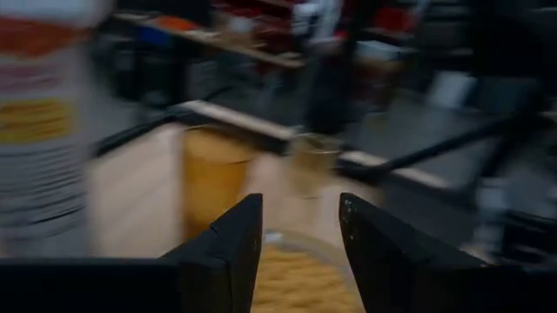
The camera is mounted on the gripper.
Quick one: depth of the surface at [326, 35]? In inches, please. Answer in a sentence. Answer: I'd estimate 93 inches.
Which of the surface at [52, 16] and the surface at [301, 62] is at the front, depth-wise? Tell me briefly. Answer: The surface at [52, 16], it seems.
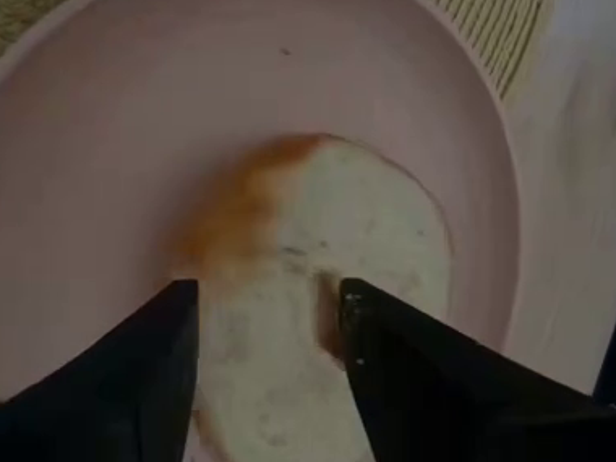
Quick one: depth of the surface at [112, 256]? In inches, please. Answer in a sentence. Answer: I'd estimate 6 inches.
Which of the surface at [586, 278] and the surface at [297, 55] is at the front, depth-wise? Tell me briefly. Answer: The surface at [297, 55], it seems.
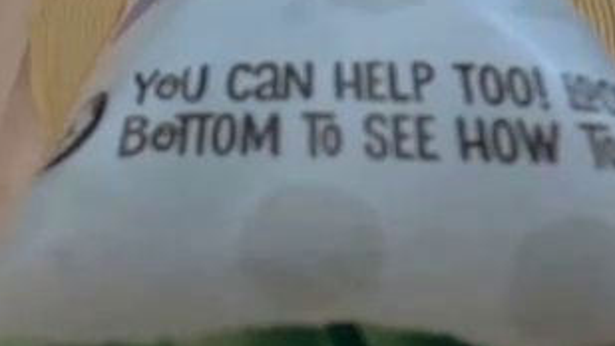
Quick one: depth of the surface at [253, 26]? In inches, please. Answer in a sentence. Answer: I'd estimate 3 inches.
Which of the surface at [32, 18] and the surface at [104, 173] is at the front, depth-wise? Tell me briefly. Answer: The surface at [104, 173], it seems.
